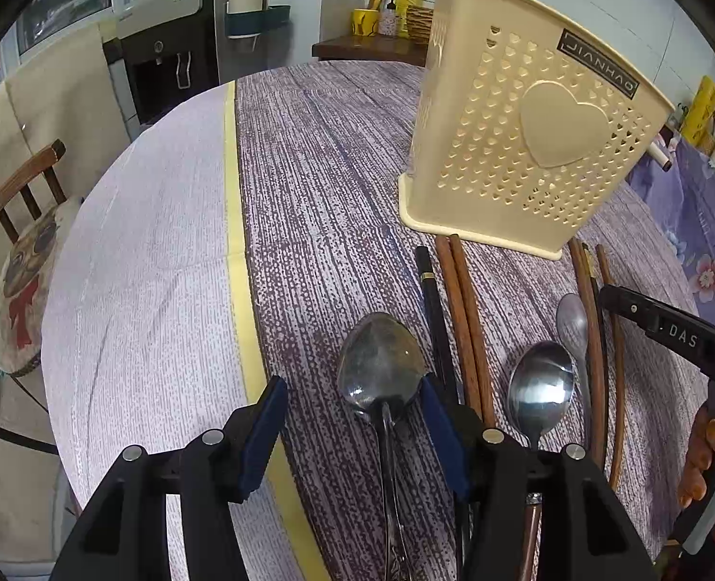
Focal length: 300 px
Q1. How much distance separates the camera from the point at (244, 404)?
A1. 4.6 inches

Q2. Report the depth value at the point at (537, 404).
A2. 4.4 inches

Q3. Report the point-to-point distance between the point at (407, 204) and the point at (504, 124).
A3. 3.4 inches

